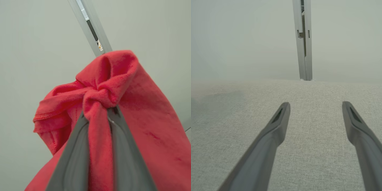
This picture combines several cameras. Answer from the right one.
The range from the camera to the spot at (306,151) is 21.2 cm.
Between the grey upright post near (303,40) and the spot at (270,21), the distance is 18.7 cm.
The range from the camera to the spot at (235,25) is 75.4 cm.
Along the optical axis, the spot at (270,21) lies beyond the spot at (376,170) by 62.8 cm.
In the real scene, the spot at (306,151) and the spot at (235,25) are separated by 77.8 cm, point to point.
The vector from the spot at (365,158) to the spot at (328,90) has a length of 32.9 cm.
The z-distance from the camera to the grey upright post near (303,40) is 67.7 cm.
Ranking the spot at (365,158) and the spot at (328,90) by depth, the farther comes out as the spot at (328,90).
